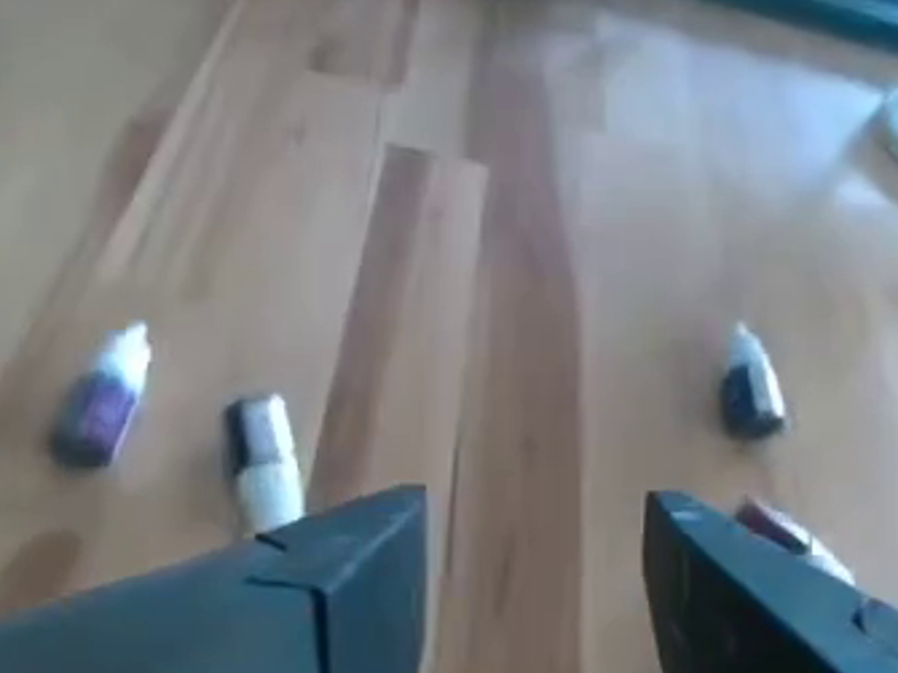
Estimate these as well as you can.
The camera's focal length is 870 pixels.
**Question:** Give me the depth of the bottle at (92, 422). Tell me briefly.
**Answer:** About 0.248 m from the camera.

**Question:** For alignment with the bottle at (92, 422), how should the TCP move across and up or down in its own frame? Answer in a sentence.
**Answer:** Move the gripper 0.118 m to the left and 0.044 m down.

